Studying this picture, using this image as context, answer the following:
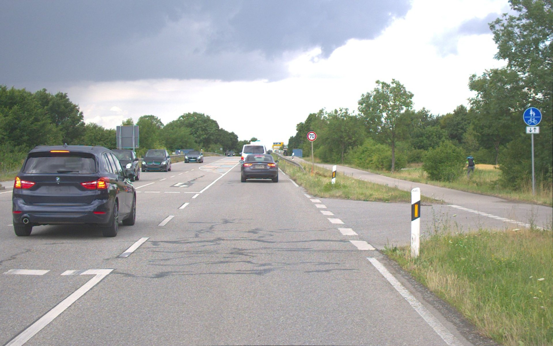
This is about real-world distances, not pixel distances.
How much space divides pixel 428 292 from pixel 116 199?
759 cm

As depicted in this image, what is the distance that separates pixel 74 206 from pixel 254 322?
8.51m

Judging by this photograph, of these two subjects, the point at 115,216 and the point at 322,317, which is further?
the point at 115,216

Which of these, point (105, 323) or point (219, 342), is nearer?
point (219, 342)

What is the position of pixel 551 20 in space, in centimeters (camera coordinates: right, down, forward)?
(920, -492, 3280)

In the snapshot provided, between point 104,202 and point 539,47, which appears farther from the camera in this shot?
point 539,47

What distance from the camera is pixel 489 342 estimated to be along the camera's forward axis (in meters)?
8.05

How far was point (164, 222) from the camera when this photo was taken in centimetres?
2095

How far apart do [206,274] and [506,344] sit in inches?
215

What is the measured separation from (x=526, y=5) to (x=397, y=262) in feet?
73.9

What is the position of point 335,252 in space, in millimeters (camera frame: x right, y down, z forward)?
(935, 1262, 15168)

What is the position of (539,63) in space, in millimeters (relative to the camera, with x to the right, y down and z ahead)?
(9127, -3621, 34047)

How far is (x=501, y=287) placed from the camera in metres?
10.4

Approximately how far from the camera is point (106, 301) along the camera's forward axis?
33.4ft

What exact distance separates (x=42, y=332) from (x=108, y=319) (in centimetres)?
88

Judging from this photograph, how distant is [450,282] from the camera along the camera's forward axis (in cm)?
1107

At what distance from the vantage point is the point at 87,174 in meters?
16.9

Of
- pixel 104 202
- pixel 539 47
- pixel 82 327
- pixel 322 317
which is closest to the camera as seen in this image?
pixel 82 327

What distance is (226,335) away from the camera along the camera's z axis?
8315mm

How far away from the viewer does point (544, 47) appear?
109ft

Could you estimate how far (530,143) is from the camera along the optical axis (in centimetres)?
3571

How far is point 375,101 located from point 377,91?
735 mm

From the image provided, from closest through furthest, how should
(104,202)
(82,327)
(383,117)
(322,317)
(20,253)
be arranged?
1. (82,327)
2. (322,317)
3. (20,253)
4. (104,202)
5. (383,117)
